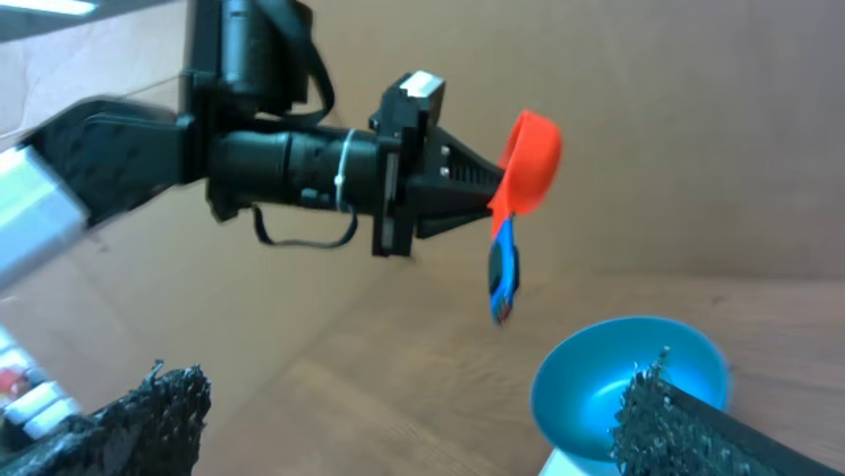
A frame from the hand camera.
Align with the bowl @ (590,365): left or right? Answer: Right
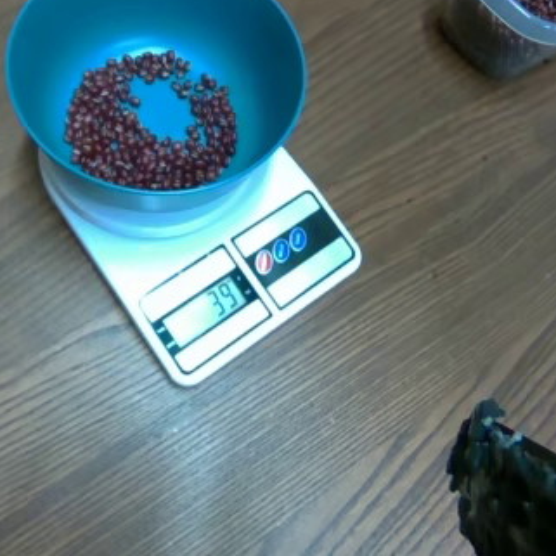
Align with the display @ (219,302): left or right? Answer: Right
